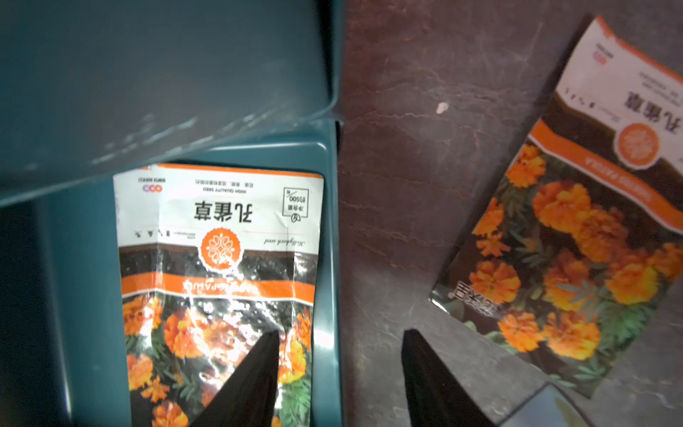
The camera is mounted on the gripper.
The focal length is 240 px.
- If the gripper moves 6.7 cm in the direction it points, is it still short of the bag at 565,267, or not? (yes/no)
- No.
- lateral delta fingertips to the bag at 565,267
(in cm) Round it.
- Best guess: 13 cm right.
